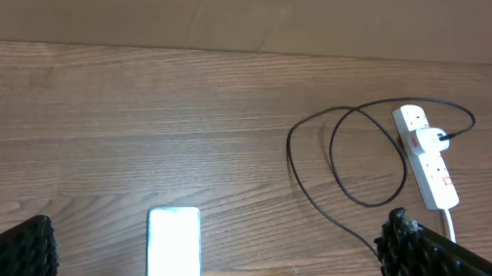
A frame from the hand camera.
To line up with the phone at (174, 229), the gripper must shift left.
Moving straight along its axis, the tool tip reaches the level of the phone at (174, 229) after twenty-seven centimetres.
